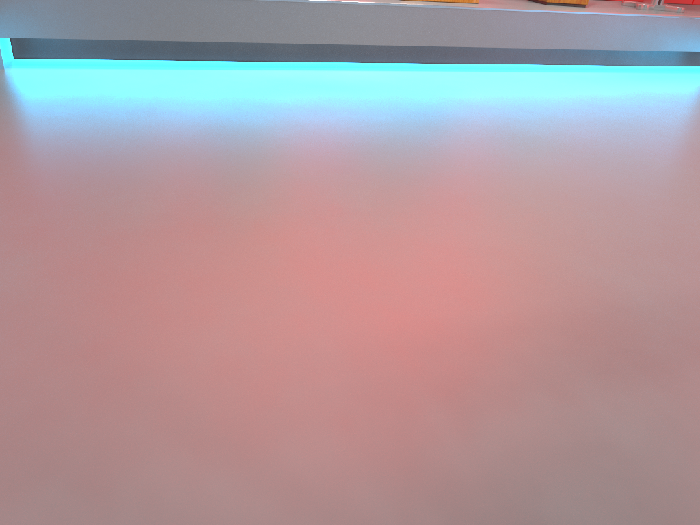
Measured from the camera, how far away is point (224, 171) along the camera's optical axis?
1279 mm

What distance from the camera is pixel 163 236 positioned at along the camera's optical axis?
0.99 meters

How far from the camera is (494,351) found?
76cm

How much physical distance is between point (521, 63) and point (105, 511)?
2.75m

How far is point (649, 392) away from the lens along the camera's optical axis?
711mm

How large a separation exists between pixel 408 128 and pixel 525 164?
1.21 ft

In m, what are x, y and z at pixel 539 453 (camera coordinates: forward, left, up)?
(0.61, -0.19, -0.19)

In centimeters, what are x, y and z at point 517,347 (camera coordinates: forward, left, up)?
(78, -21, -11)

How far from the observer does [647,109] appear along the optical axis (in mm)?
2102

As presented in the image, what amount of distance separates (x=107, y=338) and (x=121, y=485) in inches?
9.4

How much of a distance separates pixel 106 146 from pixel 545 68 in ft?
6.81

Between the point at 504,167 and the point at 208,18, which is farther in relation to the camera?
the point at 208,18

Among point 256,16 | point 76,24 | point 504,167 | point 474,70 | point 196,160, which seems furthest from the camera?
point 474,70

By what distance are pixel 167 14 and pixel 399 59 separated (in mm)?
996

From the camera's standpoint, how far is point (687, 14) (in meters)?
2.84

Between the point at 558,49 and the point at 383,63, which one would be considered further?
the point at 558,49

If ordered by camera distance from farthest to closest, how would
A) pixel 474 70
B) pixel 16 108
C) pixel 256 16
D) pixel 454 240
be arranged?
pixel 474 70 > pixel 256 16 > pixel 16 108 > pixel 454 240

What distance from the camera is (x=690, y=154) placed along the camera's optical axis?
64.2 inches

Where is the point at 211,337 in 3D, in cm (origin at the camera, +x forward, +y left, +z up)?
(75, 17, -9)

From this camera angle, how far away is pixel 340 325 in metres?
0.79

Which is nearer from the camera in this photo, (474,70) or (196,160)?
(196,160)

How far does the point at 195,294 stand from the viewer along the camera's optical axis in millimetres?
837

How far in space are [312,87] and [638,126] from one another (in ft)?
3.47
